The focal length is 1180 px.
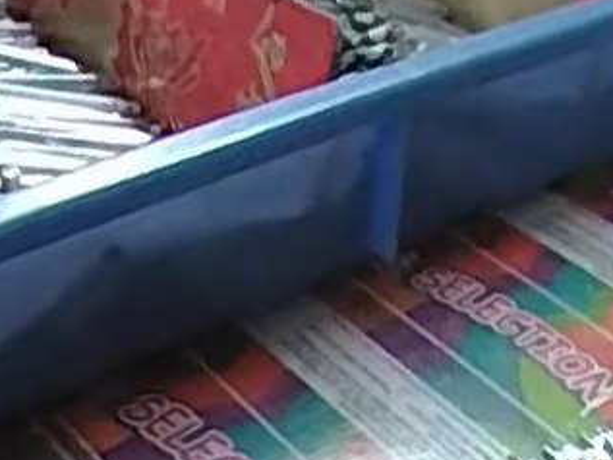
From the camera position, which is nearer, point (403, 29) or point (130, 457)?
point (130, 457)

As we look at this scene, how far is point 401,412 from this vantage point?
0.344m

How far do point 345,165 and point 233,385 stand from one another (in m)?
0.074

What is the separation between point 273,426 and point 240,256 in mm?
52

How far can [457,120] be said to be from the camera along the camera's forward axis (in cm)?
36.9

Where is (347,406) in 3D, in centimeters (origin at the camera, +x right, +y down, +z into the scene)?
(1.2, 5.2, 34.5)

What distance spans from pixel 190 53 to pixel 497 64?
116 millimetres

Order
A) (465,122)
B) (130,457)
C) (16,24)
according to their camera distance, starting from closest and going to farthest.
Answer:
1. (130,457)
2. (465,122)
3. (16,24)

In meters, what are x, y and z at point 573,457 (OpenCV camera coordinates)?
(0.073, 0.062, 0.323)

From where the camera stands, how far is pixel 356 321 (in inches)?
14.96

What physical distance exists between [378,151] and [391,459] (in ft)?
0.309

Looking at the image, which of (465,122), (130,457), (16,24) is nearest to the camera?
(130,457)

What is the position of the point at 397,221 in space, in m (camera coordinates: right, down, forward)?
(0.029, -0.003, 0.385)

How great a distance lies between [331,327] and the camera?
1.226 ft

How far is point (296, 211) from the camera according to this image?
36.0 centimetres

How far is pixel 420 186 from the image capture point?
0.382 metres

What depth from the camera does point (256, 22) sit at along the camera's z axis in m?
0.391

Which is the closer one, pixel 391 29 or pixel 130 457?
pixel 130 457

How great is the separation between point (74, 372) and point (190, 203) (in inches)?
2.38

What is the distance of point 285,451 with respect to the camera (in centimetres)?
33.2

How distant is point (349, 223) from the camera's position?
14.75 inches
